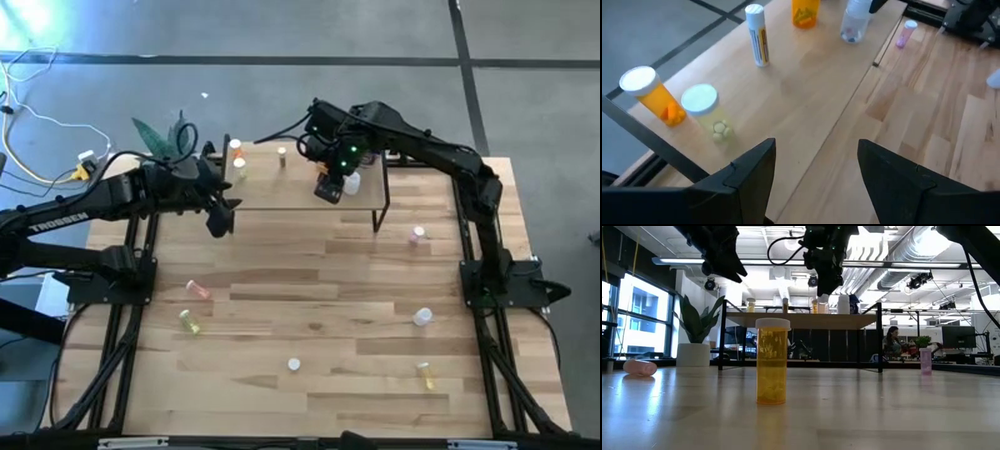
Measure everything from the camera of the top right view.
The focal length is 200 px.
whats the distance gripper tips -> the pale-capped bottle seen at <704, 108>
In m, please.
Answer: I'd put it at 0.094 m.
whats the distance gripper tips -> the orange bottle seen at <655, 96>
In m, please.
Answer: I'd put it at 0.152 m.
